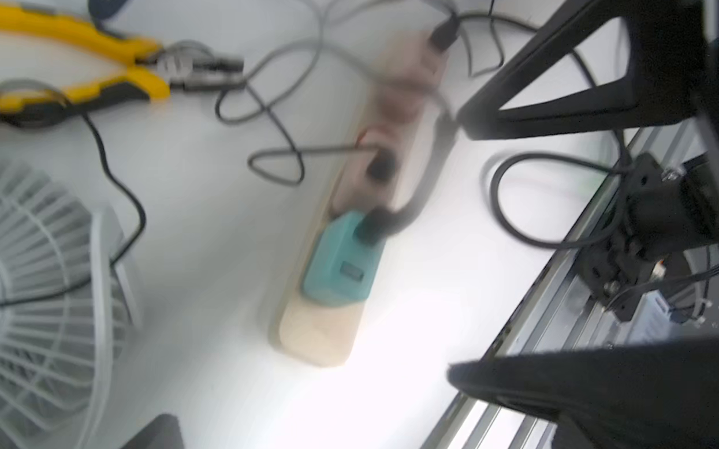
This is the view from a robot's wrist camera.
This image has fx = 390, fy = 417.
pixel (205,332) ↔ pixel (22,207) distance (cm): 10.8
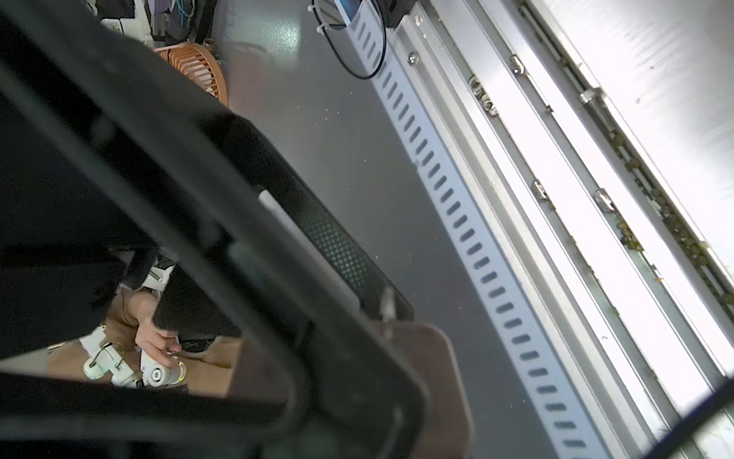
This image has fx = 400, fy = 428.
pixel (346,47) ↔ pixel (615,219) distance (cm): 27.5
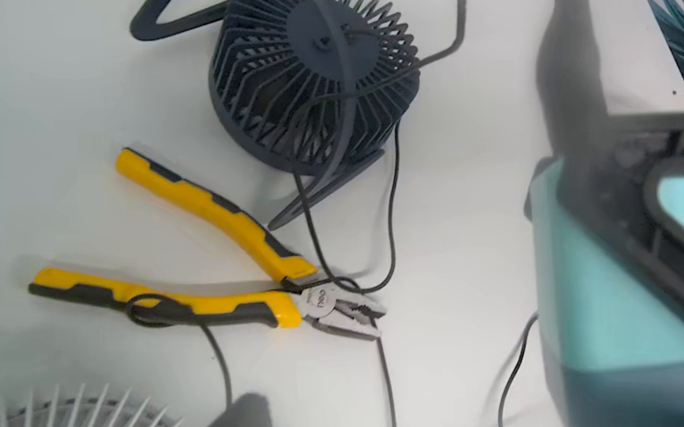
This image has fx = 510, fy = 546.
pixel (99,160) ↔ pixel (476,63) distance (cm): 30.3
